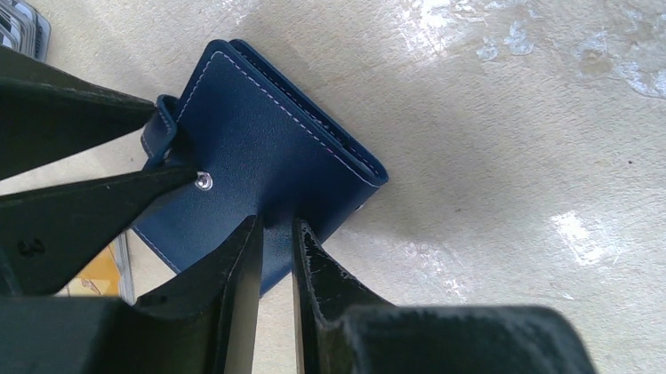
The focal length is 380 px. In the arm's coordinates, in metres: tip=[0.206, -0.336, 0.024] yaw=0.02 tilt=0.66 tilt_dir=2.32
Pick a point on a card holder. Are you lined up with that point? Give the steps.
Card holder: at (243, 127)
Going straight down, the gripper lands at: (277, 225)
Error right in the image ≈ -0.013 m
Error up in the image ≈ 0.038 m
Image right, in the arm's axes = (cos(yaw), sin(yaw)) = (cos(0.02), sin(0.02)) = (1.000, 0.020)
Image up, in the arm's axes = (-sin(yaw), cos(yaw)) = (-0.020, 1.000)
Move = error right · image right + error up · image up = -0.013 · (1.000, 0.020) + 0.038 · (-0.020, 1.000) = (-0.014, 0.038) m
Goal = tip + move = (0.206, -0.336) + (-0.014, 0.038) = (0.192, -0.298) m
Length of the move = √((-0.014)² + 0.038²) = 0.040 m
Lined up (within 0.02 m)? 0.040 ≥ 0.02, so no
